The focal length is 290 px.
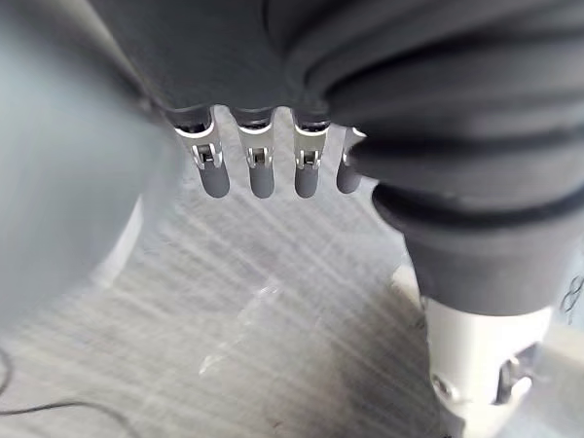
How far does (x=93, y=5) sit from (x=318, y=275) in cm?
71.2

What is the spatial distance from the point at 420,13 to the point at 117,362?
742 millimetres

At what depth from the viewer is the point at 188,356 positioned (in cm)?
66.0

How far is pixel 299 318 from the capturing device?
29.66 inches

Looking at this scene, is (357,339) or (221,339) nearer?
(221,339)

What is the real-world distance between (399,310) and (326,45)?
939 millimetres

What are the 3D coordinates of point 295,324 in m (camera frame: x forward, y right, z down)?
(0.753, 0.011, 0.273)

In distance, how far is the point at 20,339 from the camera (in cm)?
53.8

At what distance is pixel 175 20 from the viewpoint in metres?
0.092

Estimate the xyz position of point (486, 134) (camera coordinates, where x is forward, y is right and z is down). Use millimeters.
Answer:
(63, 43, -19)

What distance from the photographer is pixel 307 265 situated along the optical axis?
2.416 ft

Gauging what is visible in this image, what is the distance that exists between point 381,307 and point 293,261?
0.333 meters

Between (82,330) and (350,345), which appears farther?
(350,345)

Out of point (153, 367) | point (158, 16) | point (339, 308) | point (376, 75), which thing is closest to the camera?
point (376, 75)

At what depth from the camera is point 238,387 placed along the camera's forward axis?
72.0 centimetres

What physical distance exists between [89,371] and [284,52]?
72.6 cm

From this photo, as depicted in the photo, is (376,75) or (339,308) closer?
(376,75)

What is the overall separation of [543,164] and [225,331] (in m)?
0.708

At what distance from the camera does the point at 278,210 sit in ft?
2.237

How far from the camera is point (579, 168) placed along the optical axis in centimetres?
6.4

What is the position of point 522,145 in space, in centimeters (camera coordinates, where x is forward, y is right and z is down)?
(6.2, 5.0, -1.6)

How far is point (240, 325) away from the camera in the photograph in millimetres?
695

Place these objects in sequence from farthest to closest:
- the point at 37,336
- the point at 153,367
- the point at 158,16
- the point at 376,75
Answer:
the point at 153,367 → the point at 37,336 → the point at 158,16 → the point at 376,75
